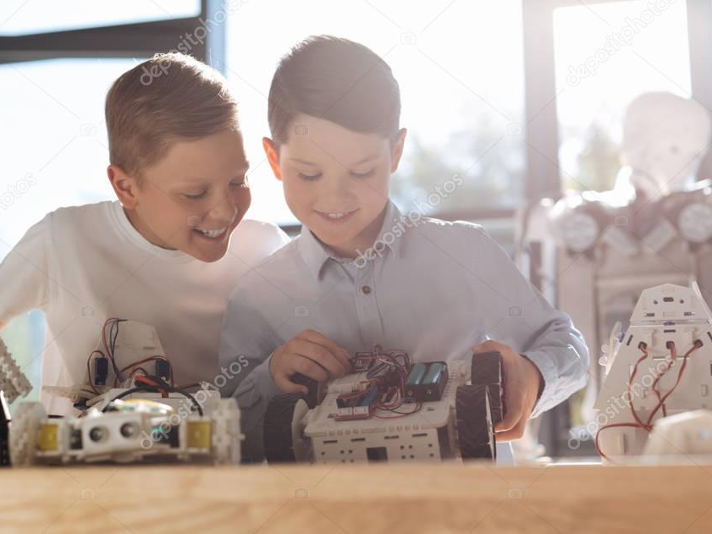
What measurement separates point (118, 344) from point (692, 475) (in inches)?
32.1

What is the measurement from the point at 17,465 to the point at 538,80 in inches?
75.5

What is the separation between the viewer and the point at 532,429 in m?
2.16

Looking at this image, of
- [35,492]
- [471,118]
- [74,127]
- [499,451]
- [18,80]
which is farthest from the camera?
[471,118]

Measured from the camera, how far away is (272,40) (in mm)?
1453

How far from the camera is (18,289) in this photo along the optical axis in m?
1.24

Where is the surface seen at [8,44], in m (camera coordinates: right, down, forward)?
(-0.79, -0.50, 1.88)

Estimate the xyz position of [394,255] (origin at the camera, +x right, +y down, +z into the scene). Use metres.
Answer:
(0.05, -0.02, 1.19)

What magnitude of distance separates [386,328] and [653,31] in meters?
1.42

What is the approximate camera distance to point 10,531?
76 centimetres

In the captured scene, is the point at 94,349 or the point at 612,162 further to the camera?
the point at 612,162

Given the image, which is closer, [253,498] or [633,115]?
[253,498]

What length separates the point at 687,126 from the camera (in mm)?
2104

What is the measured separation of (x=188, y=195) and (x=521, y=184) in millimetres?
1605

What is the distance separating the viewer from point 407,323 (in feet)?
3.80

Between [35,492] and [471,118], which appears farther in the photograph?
[471,118]

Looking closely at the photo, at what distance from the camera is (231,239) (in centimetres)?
124

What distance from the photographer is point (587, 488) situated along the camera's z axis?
618mm

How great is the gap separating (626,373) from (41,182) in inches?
51.3

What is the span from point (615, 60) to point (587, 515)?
1885mm

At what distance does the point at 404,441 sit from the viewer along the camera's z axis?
0.93m

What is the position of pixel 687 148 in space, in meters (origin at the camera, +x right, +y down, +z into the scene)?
(0.85, -0.31, 2.13)

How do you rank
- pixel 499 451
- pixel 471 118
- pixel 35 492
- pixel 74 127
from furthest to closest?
1. pixel 471 118
2. pixel 74 127
3. pixel 499 451
4. pixel 35 492
